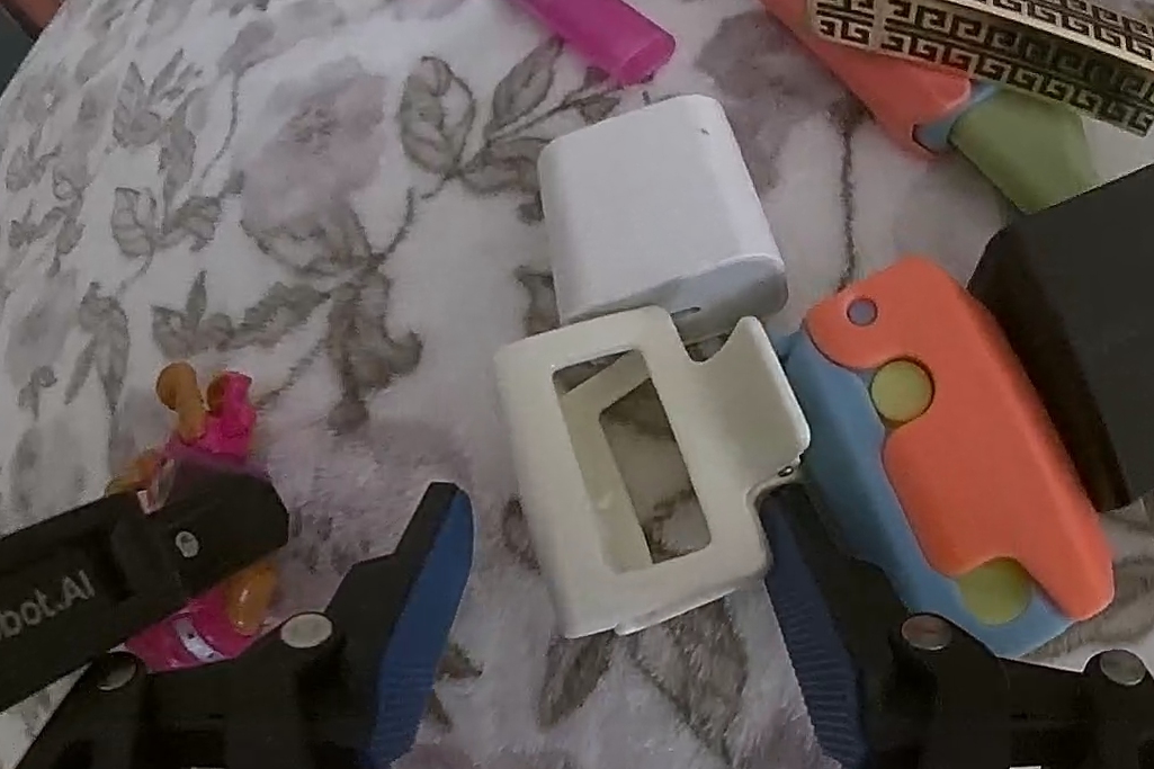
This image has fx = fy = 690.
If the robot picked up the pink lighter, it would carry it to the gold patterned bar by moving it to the right in the frame.
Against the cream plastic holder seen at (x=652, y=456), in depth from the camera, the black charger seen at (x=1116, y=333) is closer.
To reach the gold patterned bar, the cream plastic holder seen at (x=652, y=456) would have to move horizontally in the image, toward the right.
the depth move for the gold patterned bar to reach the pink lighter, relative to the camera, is farther
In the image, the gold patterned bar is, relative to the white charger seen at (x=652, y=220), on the right.
